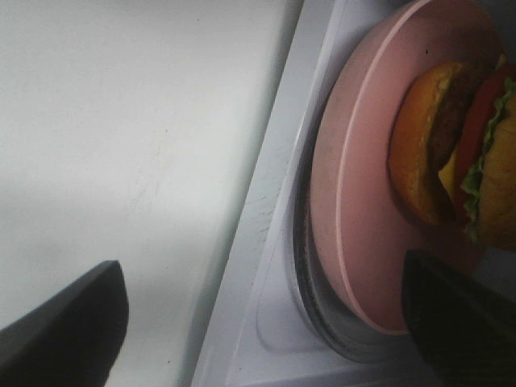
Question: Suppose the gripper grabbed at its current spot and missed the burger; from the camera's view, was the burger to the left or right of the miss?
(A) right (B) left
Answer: (A)

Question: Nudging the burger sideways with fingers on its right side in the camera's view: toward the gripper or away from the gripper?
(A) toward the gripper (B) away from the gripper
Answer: (A)

